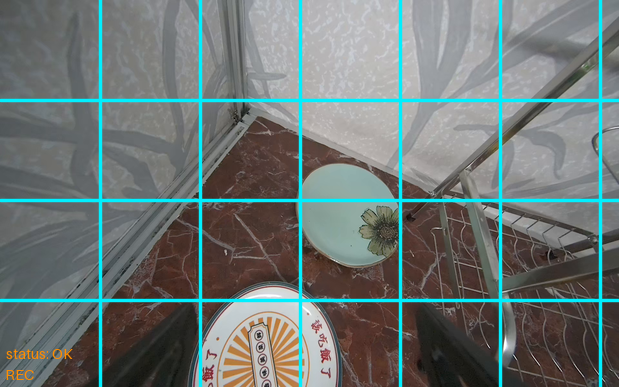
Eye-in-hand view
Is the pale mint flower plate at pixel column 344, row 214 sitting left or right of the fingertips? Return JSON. {"value": "right"}
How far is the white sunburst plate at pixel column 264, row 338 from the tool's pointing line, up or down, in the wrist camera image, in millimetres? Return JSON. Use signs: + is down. {"down_mm": 202}
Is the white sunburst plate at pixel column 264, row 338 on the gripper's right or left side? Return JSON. {"value": "left"}
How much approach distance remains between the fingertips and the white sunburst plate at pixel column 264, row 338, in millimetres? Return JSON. {"value_mm": 115}
